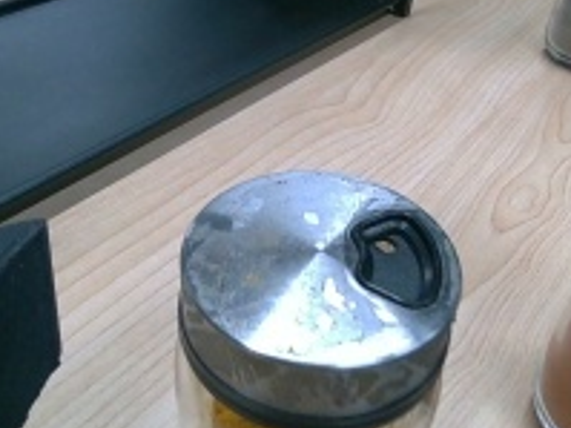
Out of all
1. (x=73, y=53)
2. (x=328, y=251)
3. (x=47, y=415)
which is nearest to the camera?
(x=328, y=251)

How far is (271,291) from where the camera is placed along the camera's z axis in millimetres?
131

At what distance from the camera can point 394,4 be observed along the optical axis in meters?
0.533

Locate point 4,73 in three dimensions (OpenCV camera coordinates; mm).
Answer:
(-181, -90, 393)

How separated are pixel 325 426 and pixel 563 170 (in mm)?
298

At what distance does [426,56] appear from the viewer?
0.483m

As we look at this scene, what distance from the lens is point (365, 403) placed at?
4.92 inches

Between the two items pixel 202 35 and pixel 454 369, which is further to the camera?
pixel 202 35

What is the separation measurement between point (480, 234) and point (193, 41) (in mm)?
248

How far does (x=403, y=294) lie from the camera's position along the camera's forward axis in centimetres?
13.4

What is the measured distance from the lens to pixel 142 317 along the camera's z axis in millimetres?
254

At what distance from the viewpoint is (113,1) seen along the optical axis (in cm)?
49.2

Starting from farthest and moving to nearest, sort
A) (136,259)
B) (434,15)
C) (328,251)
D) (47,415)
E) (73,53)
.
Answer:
(434,15), (73,53), (136,259), (47,415), (328,251)

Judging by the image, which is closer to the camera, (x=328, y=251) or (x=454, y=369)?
(x=328, y=251)

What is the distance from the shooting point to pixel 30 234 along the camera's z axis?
8.5cm

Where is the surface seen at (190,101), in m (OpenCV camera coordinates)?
(-0.057, -0.067, 0.369)

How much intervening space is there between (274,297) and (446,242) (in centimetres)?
4.4

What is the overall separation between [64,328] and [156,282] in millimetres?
43

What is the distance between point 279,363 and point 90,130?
0.877 feet

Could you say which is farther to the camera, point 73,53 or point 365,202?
point 73,53

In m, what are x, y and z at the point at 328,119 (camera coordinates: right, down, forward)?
(0.027, -0.060, 0.394)

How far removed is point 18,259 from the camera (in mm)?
81

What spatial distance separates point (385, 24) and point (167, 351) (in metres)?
0.379
